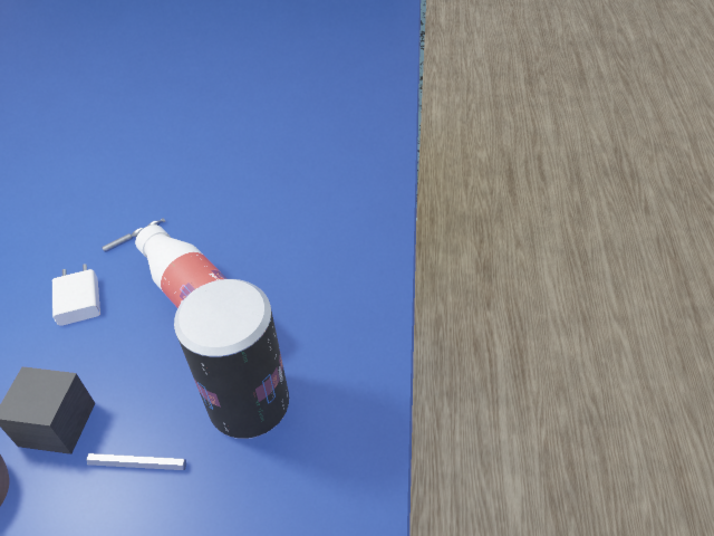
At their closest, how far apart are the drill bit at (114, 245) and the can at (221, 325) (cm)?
20 centimetres
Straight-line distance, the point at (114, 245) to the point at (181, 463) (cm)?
26 centimetres
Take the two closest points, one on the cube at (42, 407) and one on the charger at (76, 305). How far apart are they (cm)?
7 centimetres
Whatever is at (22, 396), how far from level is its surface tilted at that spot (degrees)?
0°
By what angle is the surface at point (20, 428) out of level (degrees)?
90°
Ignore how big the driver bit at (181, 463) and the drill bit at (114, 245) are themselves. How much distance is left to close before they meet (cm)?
22 centimetres
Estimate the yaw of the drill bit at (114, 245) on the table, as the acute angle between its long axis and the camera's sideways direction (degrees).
38°
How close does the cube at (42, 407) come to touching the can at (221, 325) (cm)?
9 centimetres
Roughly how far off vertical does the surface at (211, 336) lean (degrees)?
90°
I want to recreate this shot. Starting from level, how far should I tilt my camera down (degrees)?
48°
